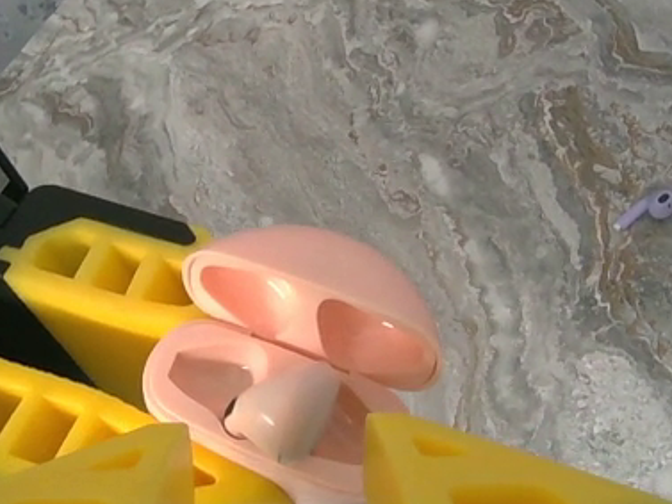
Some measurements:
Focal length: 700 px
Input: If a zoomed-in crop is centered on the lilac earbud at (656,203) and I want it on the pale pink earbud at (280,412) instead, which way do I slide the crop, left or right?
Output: left
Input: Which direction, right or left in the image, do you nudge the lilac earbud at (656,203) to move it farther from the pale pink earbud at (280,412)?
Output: right
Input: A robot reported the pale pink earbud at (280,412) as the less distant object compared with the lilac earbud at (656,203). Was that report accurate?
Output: yes
